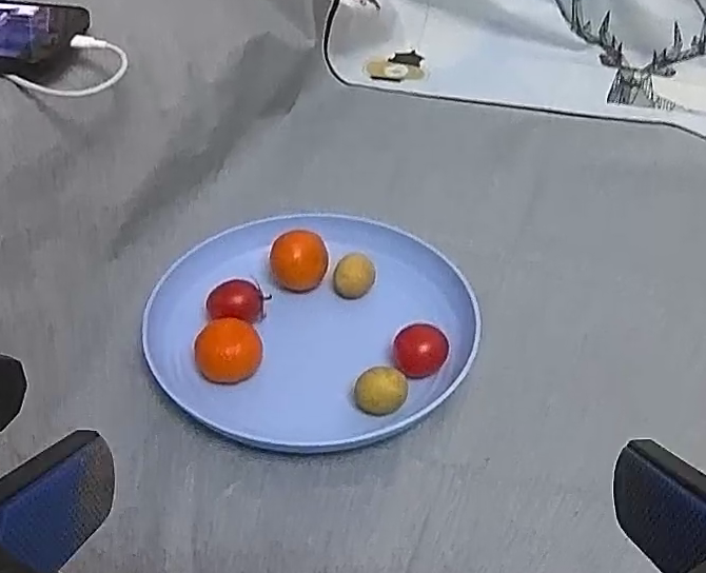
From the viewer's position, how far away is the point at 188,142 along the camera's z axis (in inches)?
21.19

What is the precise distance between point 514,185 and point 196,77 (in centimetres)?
25.3

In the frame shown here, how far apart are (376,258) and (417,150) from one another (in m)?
0.157

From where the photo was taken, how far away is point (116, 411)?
42.7cm

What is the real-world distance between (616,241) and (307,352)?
9.51 inches

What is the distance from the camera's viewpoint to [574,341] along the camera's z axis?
0.473 m

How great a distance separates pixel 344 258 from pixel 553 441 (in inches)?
6.89

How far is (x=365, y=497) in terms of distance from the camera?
15.36 inches

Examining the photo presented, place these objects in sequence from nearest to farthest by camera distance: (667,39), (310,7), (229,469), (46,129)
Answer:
(229,469) → (46,129) → (310,7) → (667,39)

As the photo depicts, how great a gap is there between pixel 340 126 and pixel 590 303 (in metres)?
0.278

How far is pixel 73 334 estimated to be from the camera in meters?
0.446

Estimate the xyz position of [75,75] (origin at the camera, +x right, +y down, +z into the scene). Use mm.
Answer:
(-171, -129, 453)

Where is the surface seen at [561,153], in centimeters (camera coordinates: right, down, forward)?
(17.2, -11.0, 63.4)

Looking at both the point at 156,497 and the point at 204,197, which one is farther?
the point at 204,197

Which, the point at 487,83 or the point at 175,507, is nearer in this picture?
the point at 175,507

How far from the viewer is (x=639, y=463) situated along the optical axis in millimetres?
120

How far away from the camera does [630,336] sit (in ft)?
1.553

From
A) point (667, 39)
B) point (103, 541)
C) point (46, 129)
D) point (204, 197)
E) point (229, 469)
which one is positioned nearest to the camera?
point (103, 541)

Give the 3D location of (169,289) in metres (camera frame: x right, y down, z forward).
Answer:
(-0.113, 0.002, 0.479)

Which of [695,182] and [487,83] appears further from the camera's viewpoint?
[487,83]

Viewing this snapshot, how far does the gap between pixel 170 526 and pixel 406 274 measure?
22.0cm

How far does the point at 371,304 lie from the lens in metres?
0.492

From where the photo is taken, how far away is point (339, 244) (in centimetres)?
52.6
